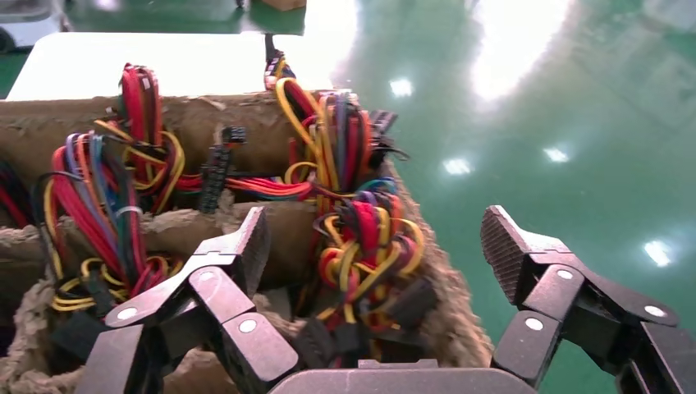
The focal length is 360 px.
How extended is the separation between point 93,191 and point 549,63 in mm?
3341

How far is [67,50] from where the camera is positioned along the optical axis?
717 mm

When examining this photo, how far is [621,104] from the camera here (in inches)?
102.98

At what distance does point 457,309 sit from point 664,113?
134.04 inches

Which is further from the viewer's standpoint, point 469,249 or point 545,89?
point 545,89

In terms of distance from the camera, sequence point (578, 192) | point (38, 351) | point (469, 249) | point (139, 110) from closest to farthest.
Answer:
point (38, 351) → point (139, 110) → point (469, 249) → point (578, 192)

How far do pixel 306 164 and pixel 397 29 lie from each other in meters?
2.88

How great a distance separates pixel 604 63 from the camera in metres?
3.00

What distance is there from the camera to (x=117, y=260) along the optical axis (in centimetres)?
19.2

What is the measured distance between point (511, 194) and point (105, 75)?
1736 millimetres

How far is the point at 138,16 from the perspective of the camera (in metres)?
2.25

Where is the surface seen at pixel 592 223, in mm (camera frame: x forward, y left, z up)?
(1779, -1211, -115)

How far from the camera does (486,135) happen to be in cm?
210.3

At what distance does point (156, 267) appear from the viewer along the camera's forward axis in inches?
7.96

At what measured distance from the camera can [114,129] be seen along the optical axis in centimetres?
21.4

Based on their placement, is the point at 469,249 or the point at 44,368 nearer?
the point at 44,368

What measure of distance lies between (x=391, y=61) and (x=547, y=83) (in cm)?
117.6

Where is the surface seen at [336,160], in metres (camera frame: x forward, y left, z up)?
(0.209, 0.009, 0.023)

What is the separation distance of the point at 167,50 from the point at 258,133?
0.66 m

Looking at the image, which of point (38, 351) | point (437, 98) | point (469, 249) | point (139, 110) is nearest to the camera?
point (38, 351)

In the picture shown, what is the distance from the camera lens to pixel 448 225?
162.6 cm

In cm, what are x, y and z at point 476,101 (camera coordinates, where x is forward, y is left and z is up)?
(231.6, -81.2, 64.5)

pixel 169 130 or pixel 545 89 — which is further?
pixel 545 89
